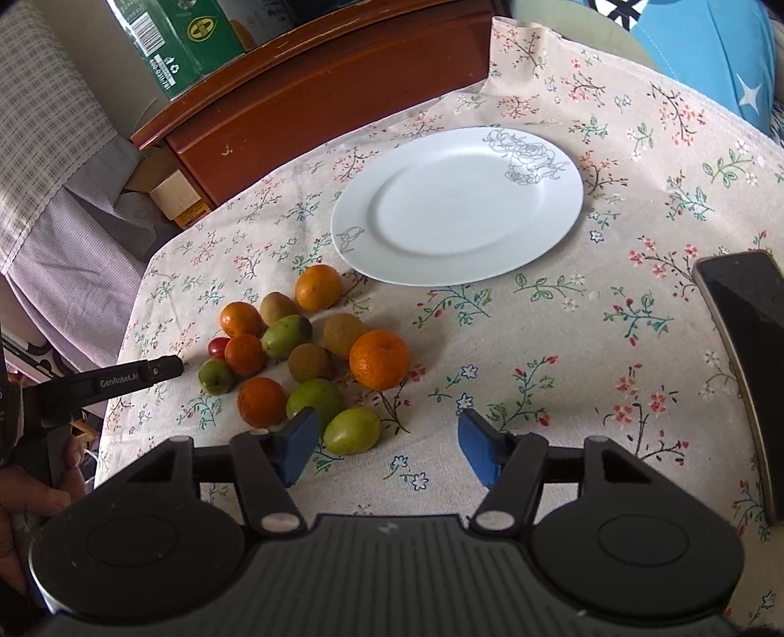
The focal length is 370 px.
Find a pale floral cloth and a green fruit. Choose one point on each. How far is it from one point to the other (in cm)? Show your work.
Pale floral cloth: at (600, 337), depth ≈ 17.6 cm
Green fruit: at (355, 429), depth ≈ 17.9 cm
Gap in the image plane ≈ 14.1 cm
Depth gap = 17.9 − 17.6 = 0.3 cm
Straight-line distance = √(gap in the image plane² + depth gap²) = √(14.1² + 0.3²) = 14.1 cm
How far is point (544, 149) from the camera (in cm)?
26.5
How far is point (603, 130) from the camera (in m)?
0.26
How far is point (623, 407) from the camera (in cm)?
15.0
